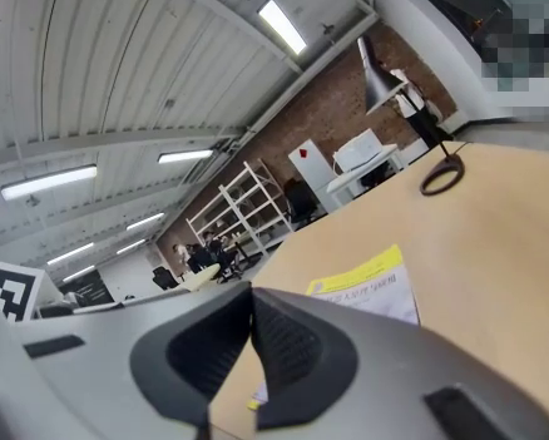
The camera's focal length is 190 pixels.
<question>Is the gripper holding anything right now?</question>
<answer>No, nothing is visibly held between its dark fingertips.</answer>
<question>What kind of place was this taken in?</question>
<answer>A large indoor workspace, like an office or lab</answer>
<question>Please tell me the depth of the spot at (x=370, y=291) as seen from the camera. I need it in m.</question>
<answer>0.27m</answer>
<question>How much farther away does the surface at (x=238, y=177) sit than the surface at (x=344, y=193) in m?</question>
<answer>0.69m</answer>
<question>the depth at the surface at (x=318, y=102) in m?</question>
<answer>3.23m</answer>
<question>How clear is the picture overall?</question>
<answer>It is fairly soft and blurry, and the view is tilted, with part of the upper right corner pixelated.</answer>
<question>Depth to the surface at (x=143, y=197), please. I need it in m.</question>
<answer>3.63m</answer>
